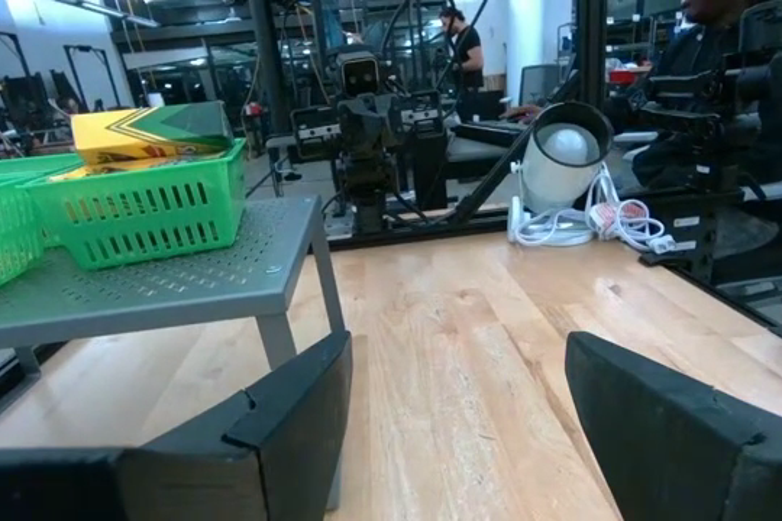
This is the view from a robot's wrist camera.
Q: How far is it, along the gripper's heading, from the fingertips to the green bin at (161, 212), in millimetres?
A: Close to 177 millimetres.
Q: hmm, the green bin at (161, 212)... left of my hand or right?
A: I'm going with left.
